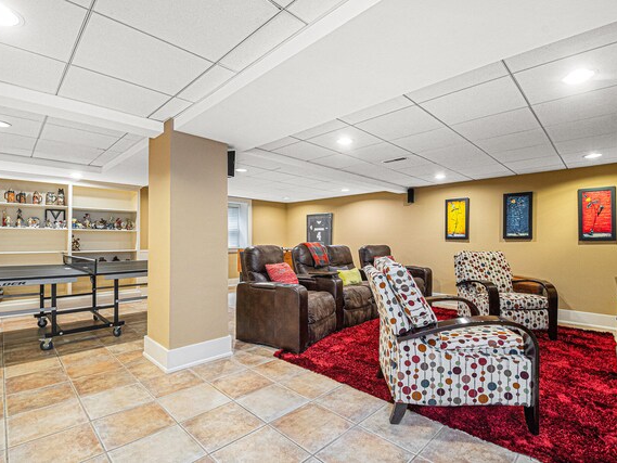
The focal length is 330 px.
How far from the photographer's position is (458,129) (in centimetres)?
307

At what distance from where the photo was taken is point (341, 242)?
786 centimetres

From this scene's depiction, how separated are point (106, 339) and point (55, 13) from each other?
134 inches

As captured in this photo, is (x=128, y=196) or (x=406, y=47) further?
(x=128, y=196)

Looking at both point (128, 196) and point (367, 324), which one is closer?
point (367, 324)

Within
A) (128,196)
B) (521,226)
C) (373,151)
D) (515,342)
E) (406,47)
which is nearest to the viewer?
(406,47)

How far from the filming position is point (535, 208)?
4943mm

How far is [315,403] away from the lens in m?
2.32

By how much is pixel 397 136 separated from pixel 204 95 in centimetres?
189

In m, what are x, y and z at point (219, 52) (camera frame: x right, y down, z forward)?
(-0.52, -1.05, 1.92)

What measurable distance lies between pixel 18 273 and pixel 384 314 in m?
3.58

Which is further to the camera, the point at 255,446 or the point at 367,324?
the point at 367,324

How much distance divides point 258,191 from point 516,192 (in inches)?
192

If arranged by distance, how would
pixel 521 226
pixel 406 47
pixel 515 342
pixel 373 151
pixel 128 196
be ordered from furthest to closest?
pixel 128 196
pixel 521 226
pixel 373 151
pixel 515 342
pixel 406 47

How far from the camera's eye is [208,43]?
6.02 feet

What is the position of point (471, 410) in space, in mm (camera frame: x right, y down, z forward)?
(1112, 1221, 2208)

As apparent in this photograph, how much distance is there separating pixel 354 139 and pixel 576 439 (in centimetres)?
291

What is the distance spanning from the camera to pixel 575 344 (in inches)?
141

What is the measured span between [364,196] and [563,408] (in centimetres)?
560

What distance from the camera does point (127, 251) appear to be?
6.38m

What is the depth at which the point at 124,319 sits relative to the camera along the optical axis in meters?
4.79

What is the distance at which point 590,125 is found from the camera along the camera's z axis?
2.89 metres

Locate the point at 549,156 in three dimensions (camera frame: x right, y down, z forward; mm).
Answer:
(2973, -924, 3970)
